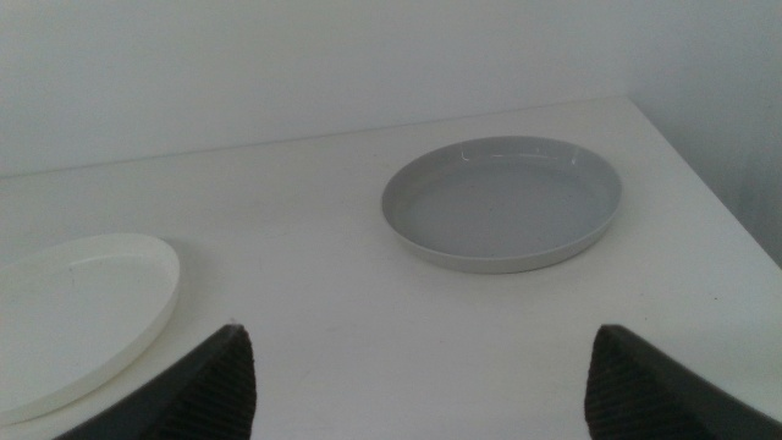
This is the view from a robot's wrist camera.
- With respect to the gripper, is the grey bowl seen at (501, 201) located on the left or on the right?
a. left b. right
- b
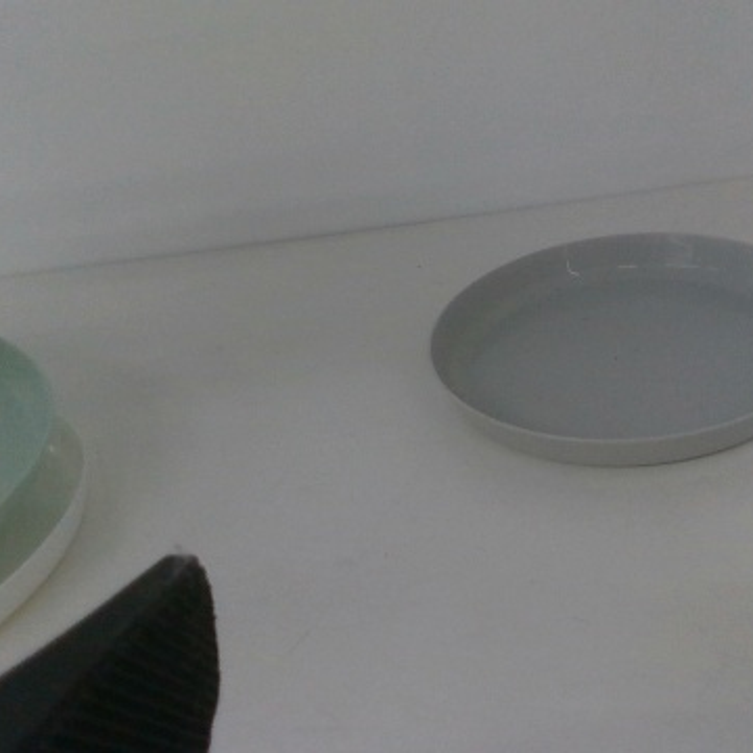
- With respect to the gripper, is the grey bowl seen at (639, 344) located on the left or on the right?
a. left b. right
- b
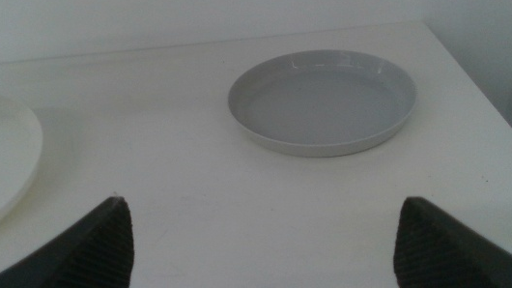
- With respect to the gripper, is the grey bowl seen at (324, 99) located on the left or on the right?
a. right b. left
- a
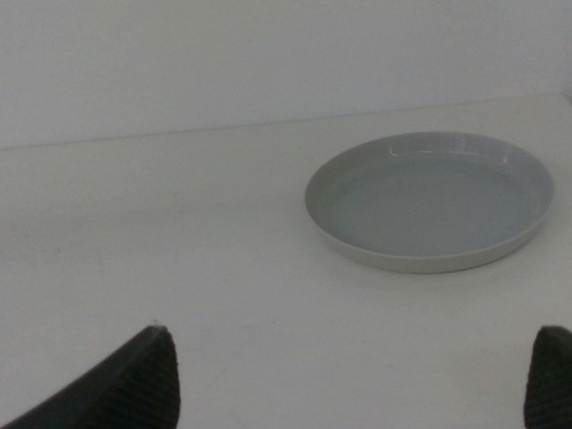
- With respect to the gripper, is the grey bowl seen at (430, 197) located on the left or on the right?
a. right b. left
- a
